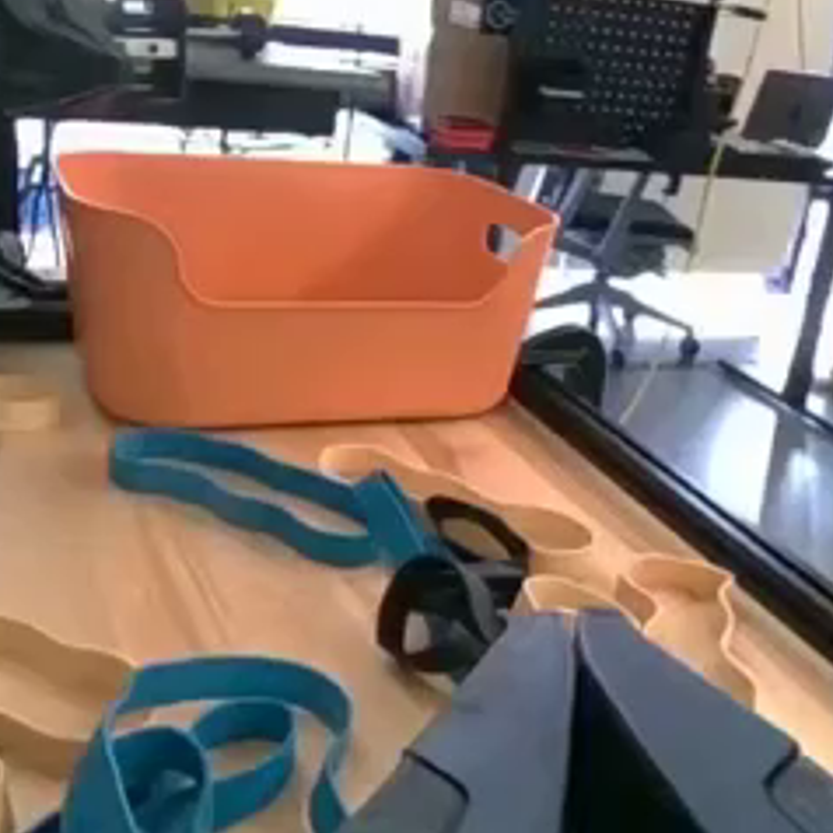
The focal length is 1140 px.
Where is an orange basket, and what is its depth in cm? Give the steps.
Location: (229, 344)
Edge pixels: (75, 290), (533, 290)
Apparent size = 533 - 75 = 458 px
Actual size ≈ 24.8 cm
Depth = focal length · actual size / apparent size = 1140 · 24.8 / 458 = 61.7 cm
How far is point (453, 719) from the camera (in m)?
0.079
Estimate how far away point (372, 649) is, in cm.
43.7
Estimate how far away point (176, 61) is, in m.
0.609
